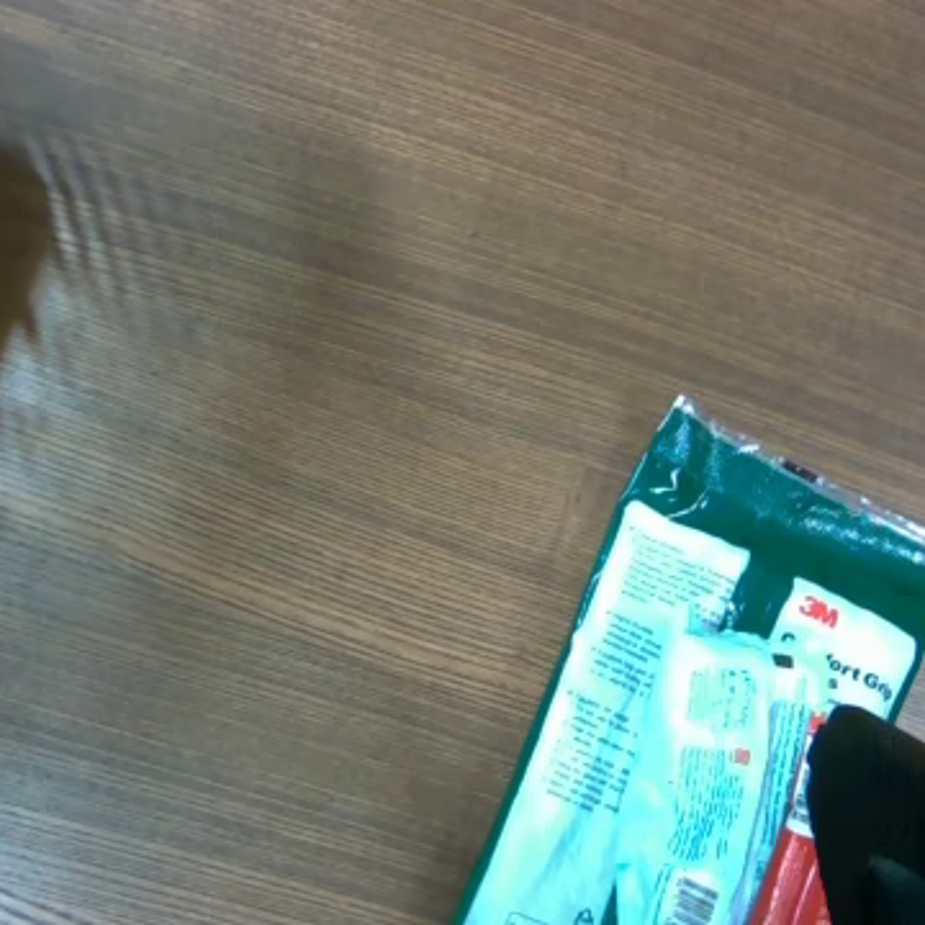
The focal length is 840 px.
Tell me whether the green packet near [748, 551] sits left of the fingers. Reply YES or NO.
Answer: NO
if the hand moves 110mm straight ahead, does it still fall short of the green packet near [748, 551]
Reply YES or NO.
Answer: YES
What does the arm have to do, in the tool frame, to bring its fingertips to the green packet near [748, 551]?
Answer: 145mm right, then 101mm down, then 206mm forward
